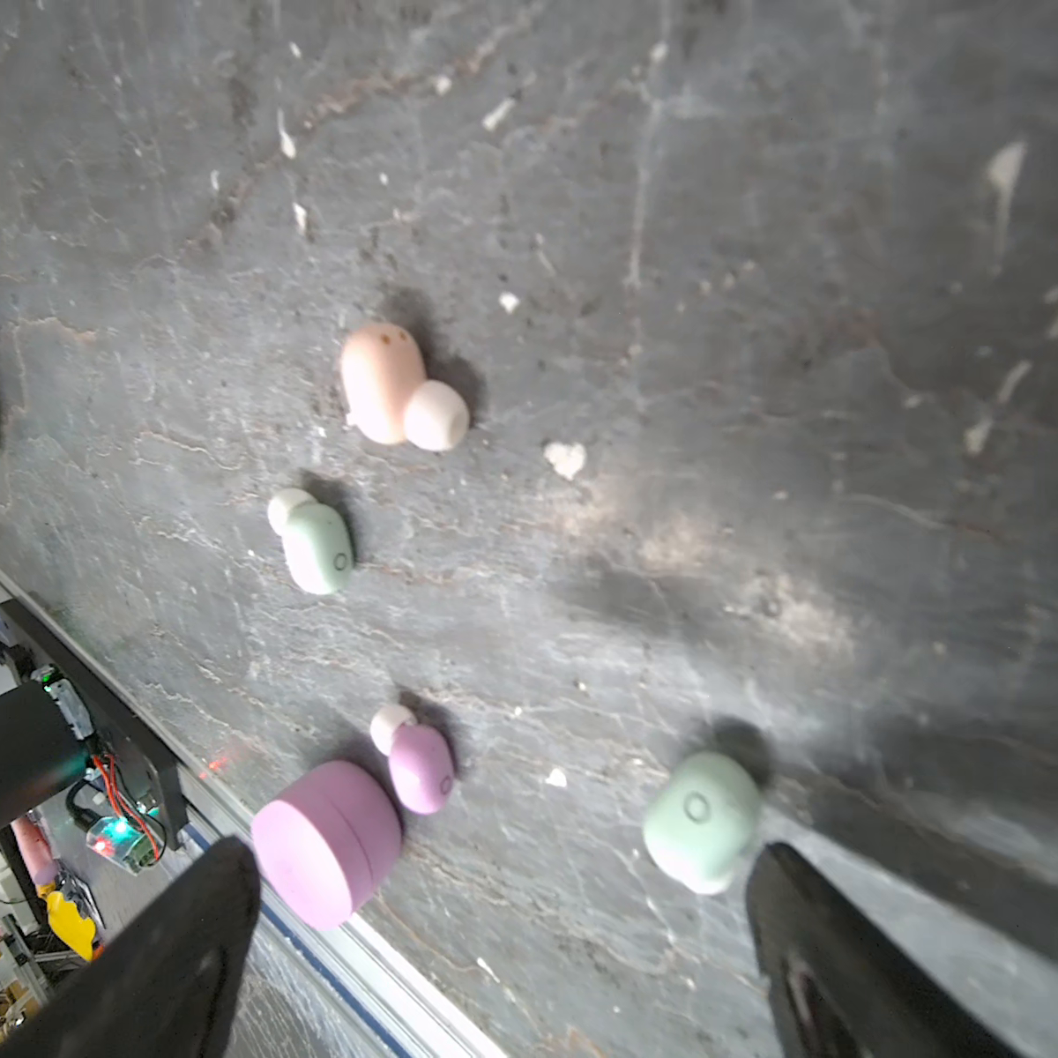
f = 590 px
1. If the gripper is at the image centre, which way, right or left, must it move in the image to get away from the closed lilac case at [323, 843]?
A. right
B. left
A.
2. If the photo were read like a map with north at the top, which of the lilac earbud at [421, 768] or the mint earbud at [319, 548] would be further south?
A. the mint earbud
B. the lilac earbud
B.
